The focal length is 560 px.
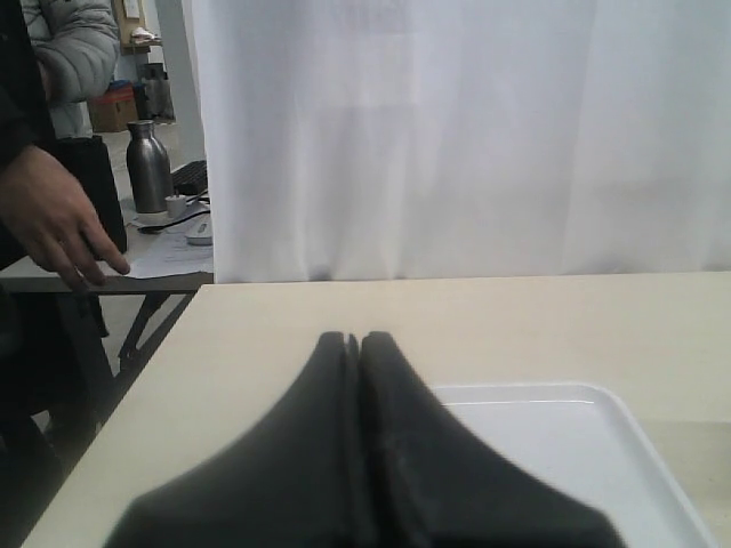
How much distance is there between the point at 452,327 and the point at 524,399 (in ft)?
0.436

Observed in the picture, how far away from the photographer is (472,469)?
67 mm

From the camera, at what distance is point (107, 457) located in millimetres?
431

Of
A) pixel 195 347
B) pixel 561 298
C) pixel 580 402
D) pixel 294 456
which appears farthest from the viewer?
pixel 561 298

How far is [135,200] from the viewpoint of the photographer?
1005 millimetres

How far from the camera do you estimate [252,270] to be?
2.264 feet

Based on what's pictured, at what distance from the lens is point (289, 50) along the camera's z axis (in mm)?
584

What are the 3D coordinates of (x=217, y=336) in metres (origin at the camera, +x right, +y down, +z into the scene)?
(-0.153, 0.092, 0.591)

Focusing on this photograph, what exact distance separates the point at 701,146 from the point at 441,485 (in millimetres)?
688

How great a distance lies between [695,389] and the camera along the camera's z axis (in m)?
0.474

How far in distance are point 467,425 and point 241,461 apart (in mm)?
403

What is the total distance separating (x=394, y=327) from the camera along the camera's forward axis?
59.2cm

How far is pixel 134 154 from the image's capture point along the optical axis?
0.978m

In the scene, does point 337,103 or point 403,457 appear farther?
point 337,103

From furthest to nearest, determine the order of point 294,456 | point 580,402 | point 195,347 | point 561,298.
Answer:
1. point 561,298
2. point 195,347
3. point 580,402
4. point 294,456

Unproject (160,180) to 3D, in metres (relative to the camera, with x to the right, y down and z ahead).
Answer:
(-0.361, -0.121, 1.005)

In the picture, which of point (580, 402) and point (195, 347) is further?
point (195, 347)

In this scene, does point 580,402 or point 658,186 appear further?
point 658,186

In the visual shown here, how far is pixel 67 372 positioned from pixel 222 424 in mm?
552

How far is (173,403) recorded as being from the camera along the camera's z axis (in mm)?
489

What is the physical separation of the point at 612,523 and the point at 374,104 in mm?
438

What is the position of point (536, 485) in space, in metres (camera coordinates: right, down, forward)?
(0.020, 0.027, 0.065)
